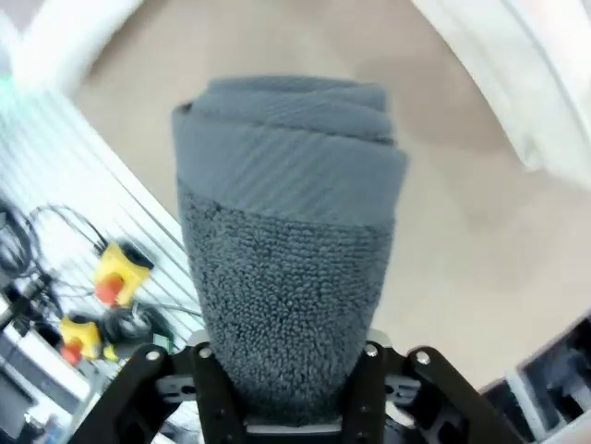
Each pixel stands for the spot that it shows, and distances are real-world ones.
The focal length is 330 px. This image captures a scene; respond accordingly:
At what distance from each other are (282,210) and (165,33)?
0.280 metres

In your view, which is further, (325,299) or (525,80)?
(525,80)

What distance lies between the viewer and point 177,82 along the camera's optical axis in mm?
279

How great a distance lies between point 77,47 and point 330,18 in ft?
0.760

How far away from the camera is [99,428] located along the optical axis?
0.219 feet

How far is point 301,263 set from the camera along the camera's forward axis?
82 mm

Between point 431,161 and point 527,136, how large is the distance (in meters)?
0.100

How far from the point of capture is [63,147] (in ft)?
1.456

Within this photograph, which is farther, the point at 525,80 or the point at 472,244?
the point at 472,244

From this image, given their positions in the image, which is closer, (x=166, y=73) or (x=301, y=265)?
(x=301, y=265)

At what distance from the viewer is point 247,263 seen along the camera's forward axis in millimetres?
84

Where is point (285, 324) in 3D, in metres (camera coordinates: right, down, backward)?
(-0.003, 0.025, -0.088)

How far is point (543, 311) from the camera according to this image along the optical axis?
36.7 centimetres

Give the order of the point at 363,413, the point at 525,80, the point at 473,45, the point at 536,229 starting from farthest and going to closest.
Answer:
the point at 536,229 → the point at 473,45 → the point at 525,80 → the point at 363,413

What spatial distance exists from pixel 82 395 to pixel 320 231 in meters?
0.851

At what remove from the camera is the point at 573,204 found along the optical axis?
1.004 ft

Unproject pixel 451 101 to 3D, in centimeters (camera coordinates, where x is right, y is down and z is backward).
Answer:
(14.4, -11.8, -27.6)

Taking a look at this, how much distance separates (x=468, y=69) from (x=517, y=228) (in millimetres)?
182

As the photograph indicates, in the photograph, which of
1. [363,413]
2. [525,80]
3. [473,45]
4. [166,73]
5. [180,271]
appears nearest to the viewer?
[363,413]

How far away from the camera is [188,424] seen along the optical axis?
27.17 inches

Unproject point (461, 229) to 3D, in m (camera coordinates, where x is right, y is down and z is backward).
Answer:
(0.173, 0.001, -0.325)

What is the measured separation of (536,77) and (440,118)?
111mm

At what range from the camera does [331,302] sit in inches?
3.42
